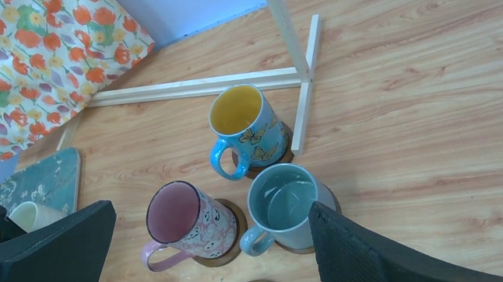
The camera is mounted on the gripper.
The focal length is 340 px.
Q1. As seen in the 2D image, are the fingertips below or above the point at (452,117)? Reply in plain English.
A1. In the 2D image, the fingertips are below the point at (452,117).

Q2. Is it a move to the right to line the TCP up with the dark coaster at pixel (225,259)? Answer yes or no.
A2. yes

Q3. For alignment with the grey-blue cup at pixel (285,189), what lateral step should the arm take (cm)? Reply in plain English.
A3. The lateral offset of the grey-blue cup at pixel (285,189) from the gripper fingertips is 9.9 cm to the right.

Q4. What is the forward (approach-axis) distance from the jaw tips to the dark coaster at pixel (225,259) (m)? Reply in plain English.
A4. The forward offset of the dark coaster at pixel (225,259) from the gripper's fingertips along the gripper's axis is 0.138 m.

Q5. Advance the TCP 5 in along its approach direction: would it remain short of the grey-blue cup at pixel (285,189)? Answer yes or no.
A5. yes

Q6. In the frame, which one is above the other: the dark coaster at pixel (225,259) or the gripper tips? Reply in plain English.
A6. In the frame, the gripper tips are above the dark coaster at pixel (225,259).

